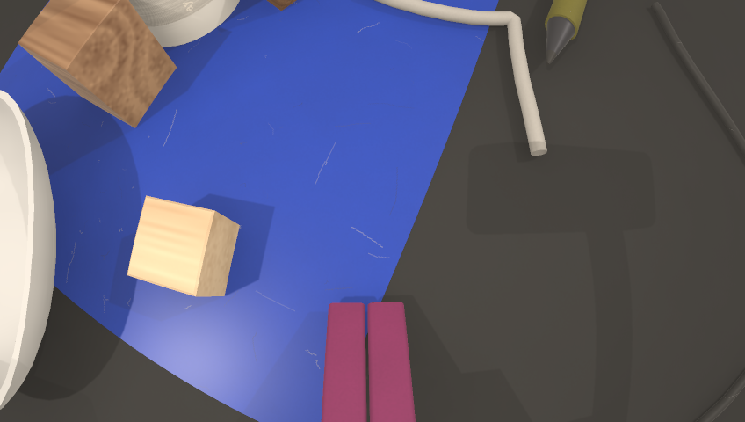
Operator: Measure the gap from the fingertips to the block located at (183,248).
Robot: 5.8 cm.
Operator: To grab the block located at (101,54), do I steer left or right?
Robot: Left.
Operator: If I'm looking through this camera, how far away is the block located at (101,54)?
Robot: 9.3 cm.
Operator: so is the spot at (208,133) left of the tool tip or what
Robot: Yep.
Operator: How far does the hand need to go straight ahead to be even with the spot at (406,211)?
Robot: 2.7 cm.
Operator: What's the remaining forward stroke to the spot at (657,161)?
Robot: 4.6 cm.
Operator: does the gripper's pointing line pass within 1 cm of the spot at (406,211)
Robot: Nope.
